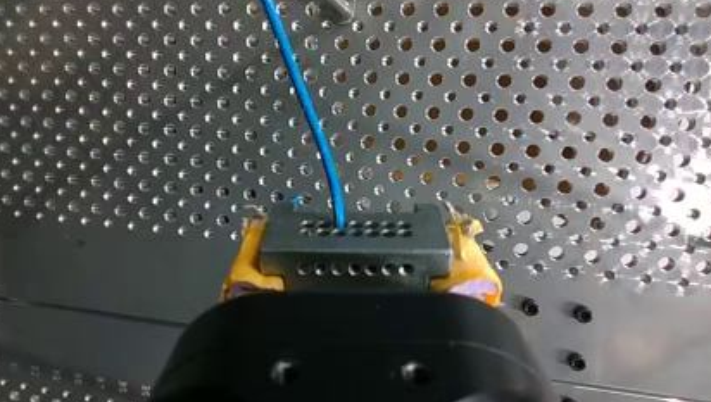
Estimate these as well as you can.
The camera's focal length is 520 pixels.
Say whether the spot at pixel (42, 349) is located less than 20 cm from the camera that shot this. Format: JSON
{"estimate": false}
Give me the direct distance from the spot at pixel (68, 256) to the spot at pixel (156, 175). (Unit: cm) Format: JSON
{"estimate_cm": 9.7}
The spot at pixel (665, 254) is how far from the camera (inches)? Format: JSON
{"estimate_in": 12.4}
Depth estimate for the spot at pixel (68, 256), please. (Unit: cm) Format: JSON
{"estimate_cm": 39.7}
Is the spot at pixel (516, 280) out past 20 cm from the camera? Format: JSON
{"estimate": true}
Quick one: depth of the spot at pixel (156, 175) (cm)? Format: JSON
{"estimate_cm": 38.0}
